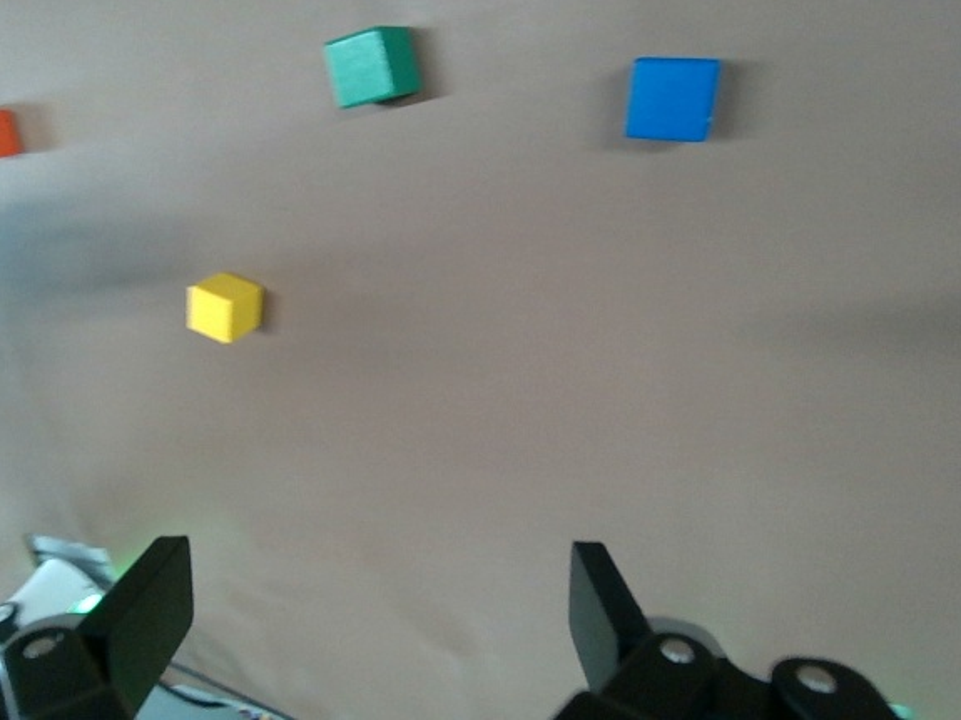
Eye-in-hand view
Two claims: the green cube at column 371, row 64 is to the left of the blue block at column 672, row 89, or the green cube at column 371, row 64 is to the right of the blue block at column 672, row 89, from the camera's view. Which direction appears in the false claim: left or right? right
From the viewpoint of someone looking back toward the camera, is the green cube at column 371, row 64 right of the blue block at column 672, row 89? yes
